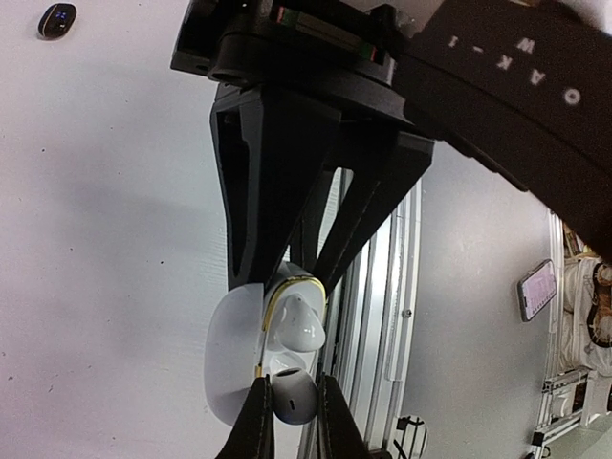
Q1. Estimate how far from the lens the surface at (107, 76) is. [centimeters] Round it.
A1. The depth is 31cm.

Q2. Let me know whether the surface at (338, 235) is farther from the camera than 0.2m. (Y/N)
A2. N

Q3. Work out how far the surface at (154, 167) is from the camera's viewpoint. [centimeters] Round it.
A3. I'd estimate 31cm.

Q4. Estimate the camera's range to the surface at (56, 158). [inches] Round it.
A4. The surface at (56, 158) sits about 11in away.

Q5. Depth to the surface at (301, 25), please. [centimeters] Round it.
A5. I'd say 7cm.

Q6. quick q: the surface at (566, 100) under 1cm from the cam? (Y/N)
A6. N

